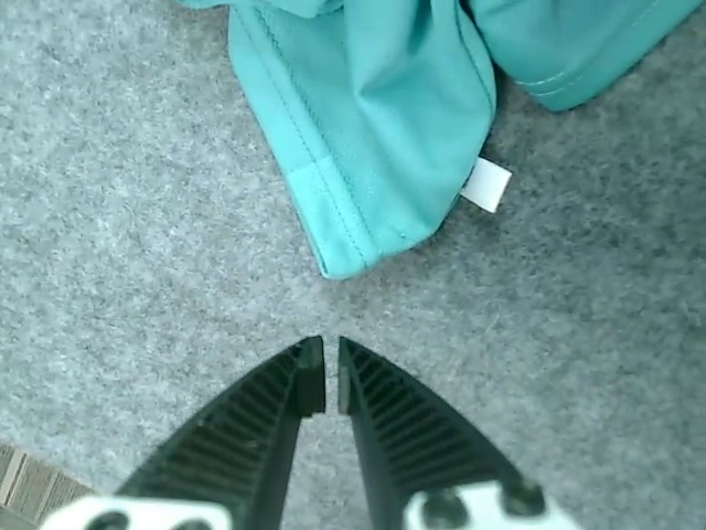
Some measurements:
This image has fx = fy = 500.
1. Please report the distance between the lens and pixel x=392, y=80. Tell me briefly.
About 14.9 centimeters from the camera.
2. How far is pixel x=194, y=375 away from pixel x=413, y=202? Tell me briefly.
It's about 11.2 centimeters.
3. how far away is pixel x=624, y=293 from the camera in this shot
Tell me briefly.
That's 17.1 centimeters.
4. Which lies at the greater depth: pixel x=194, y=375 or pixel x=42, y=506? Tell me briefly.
Pixel x=42, y=506 is the more distant one.
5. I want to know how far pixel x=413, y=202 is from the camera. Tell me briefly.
Maybe 16.3 centimeters.
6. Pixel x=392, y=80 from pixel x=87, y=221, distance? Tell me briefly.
About 12.6 centimeters apart.
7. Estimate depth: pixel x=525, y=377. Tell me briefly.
That's 18.2 centimeters.
